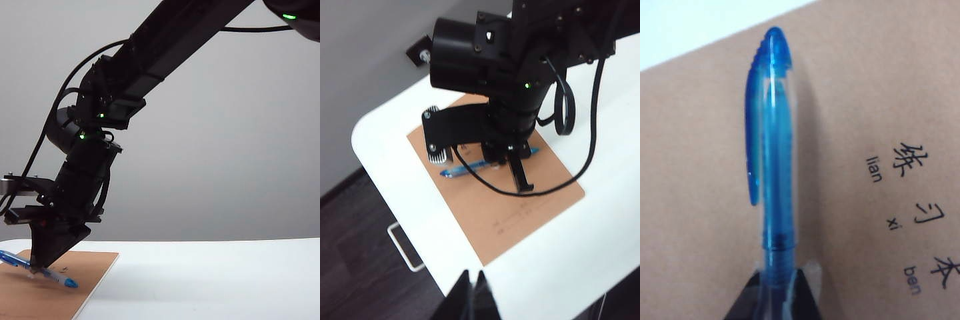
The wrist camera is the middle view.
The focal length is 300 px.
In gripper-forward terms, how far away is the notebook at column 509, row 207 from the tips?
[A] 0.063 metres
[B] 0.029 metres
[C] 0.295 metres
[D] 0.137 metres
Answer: [C]
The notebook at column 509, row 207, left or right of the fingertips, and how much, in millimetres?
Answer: 18 millimetres right
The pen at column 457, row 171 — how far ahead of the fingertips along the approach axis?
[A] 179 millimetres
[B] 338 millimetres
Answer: [B]
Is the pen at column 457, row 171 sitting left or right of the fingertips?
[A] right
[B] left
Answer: [B]
